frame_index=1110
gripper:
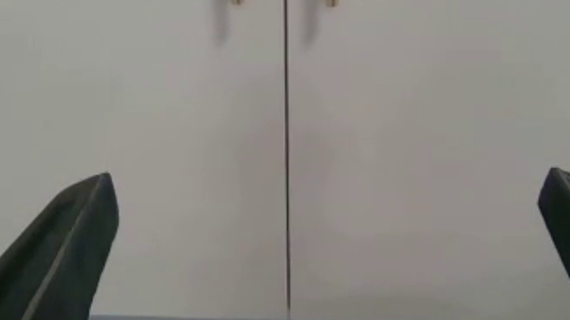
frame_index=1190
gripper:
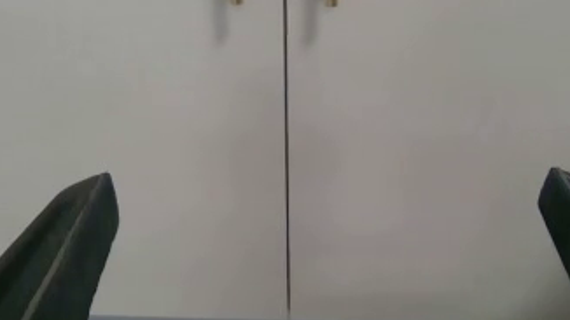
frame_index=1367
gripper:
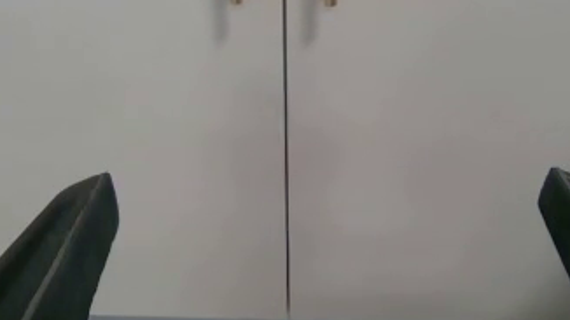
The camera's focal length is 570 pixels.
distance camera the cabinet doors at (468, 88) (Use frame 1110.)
I'd say 23.2 in.
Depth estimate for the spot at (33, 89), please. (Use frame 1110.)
The camera is 23.9 in from the spot at (33, 89).
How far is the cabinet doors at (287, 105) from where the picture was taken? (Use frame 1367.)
Roughly 24.0 in.
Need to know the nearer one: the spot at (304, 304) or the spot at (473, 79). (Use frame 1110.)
The spot at (473, 79), it seems.
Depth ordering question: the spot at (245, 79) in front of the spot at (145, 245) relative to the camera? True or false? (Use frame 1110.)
True.
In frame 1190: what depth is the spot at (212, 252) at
Looks like 28.9 in.
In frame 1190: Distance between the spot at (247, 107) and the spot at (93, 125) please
Approximately 6.7 in.
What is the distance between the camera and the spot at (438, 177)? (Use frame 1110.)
Close to 25.8 in.
